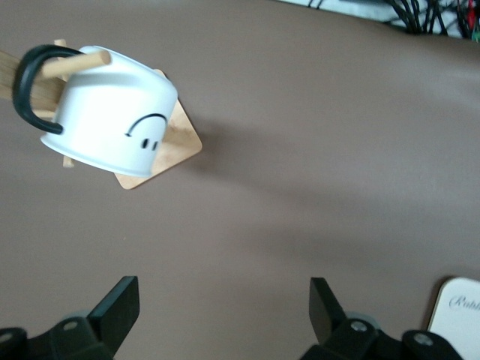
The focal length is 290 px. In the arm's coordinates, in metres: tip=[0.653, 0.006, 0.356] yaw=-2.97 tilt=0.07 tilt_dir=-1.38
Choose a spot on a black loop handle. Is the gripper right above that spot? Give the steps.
Black loop handle: at (31, 64)
Going straight down, the gripper lands at: (237, 213)
Error right in the picture: about -0.125 m
Error up in the picture: about 0.144 m
Picture right, in the arm's axes = (cos(yaw), sin(yaw)) = (cos(-2.97), sin(-2.97)) = (-0.985, -0.171)
Picture up, in the arm's axes = (-sin(yaw), cos(yaw)) = (0.171, -0.985)
Move = error right * picture right + error up * picture up = -0.125 * (-0.985, -0.171) + 0.144 * (0.171, -0.985) = (0.148, -0.120) m
New position = tip + move = (0.653, 0.006) + (0.148, -0.120) = (0.801, -0.114) m
Length of the move = sqrt(0.148^2 + (-0.120)^2) = 0.191 m
Lined up (within 0.02 m)? 0.191 >= 0.02, so no
